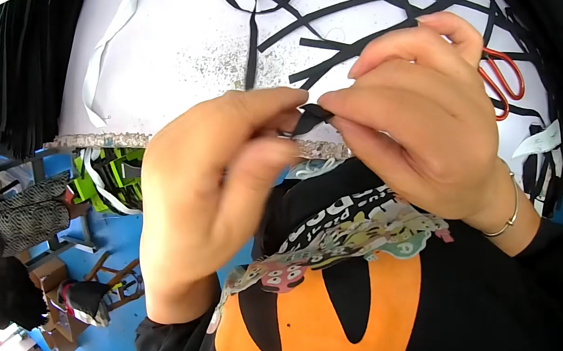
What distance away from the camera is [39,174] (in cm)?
158.1

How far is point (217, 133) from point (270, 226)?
0.870 feet

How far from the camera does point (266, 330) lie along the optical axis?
174mm

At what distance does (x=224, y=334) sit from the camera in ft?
0.596

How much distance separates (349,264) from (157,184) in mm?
129

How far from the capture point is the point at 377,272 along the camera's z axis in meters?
0.164

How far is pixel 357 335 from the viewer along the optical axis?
0.500 ft

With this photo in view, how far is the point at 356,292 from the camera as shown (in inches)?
6.55

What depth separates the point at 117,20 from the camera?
1.492 feet

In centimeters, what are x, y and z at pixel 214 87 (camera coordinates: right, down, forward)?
(-10.9, -14.9, 45.7)

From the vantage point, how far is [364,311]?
0.523ft

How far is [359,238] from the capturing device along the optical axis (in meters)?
0.202

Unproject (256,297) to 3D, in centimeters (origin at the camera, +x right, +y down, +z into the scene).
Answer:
(-1.7, 8.7, 19.0)

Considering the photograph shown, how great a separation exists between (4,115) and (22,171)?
210.9 cm

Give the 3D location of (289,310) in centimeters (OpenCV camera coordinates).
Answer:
(0.7, 9.0, 17.7)
